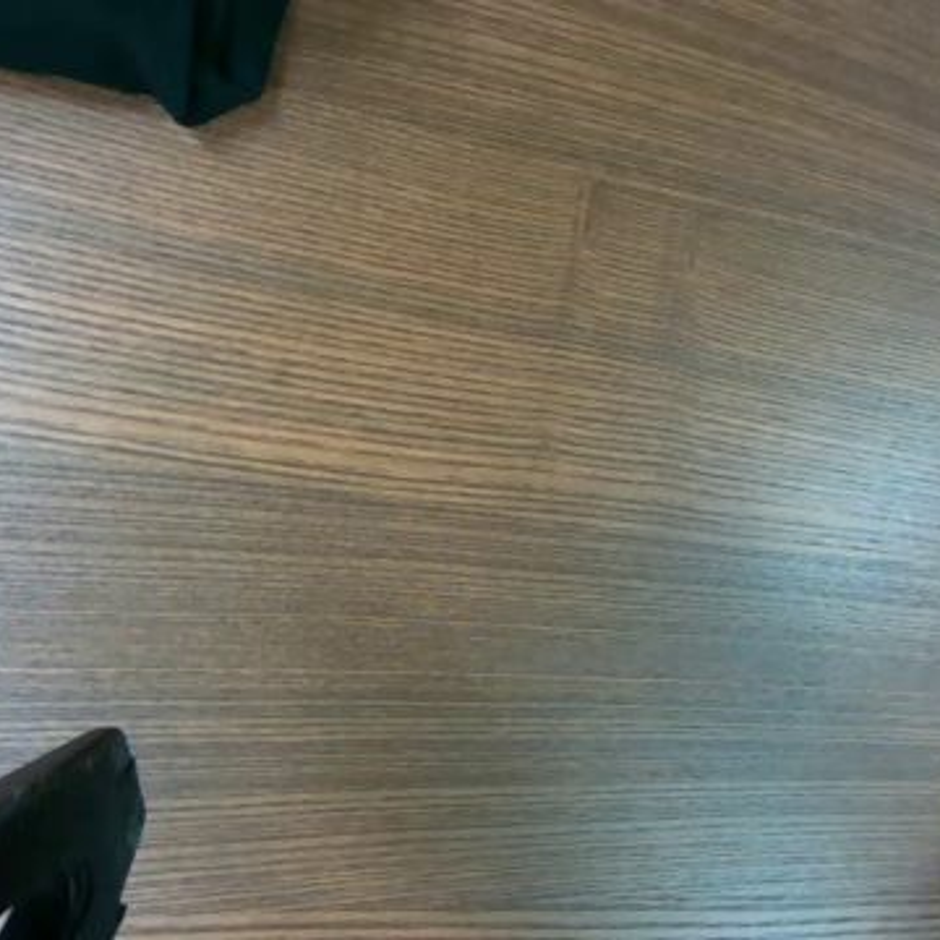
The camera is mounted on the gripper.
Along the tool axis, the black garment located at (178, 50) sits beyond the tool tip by 0.136 m.
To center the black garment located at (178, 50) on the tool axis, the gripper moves 0.082 m to the left and 0.074 m up.
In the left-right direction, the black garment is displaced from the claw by 0.082 m to the left.
